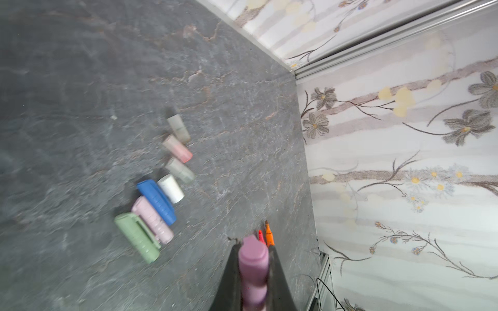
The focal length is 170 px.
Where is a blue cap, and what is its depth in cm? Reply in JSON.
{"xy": [147, 187], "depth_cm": 18.5}
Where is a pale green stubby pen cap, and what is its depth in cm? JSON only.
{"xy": [132, 226], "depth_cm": 17.0}
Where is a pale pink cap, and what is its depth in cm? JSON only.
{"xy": [142, 209], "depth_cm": 17.9}
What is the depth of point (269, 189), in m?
0.414
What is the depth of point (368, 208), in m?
0.646
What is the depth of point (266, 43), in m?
0.514
